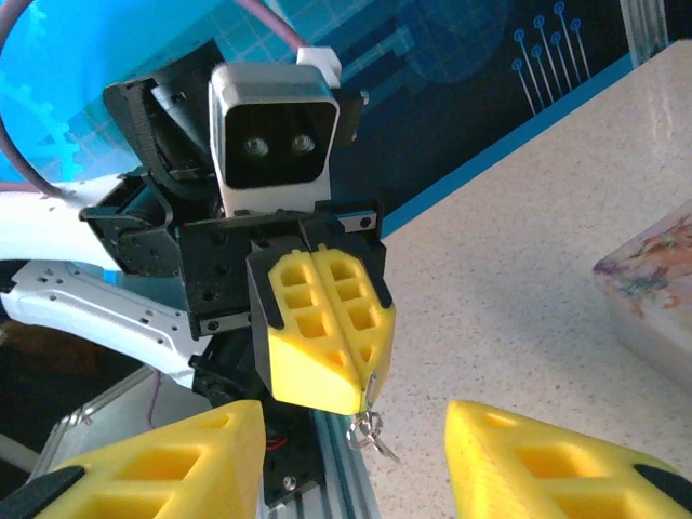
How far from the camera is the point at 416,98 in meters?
0.689

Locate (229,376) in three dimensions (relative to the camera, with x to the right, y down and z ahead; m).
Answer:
(-0.115, 0.110, 0.411)

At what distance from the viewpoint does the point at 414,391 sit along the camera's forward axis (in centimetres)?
44.7

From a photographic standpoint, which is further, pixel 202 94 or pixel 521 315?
pixel 521 315

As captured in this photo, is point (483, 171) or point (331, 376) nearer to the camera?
point (331, 376)

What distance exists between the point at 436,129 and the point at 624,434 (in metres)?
0.542

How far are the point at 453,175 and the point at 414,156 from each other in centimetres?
7.7

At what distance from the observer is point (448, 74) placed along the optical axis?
2.232 feet

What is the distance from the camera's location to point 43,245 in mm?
327

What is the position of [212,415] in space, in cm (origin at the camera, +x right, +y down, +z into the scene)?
(-2.7, 3.0, 8.3)

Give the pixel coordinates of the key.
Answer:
(368, 420)

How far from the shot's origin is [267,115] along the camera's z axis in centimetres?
15.0

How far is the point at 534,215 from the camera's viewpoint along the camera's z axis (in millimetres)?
544

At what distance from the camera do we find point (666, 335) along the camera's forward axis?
278 mm

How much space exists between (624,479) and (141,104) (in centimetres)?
23.9

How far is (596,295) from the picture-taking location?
16.27 inches

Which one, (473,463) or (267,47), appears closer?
(473,463)

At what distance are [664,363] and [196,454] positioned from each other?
359 mm
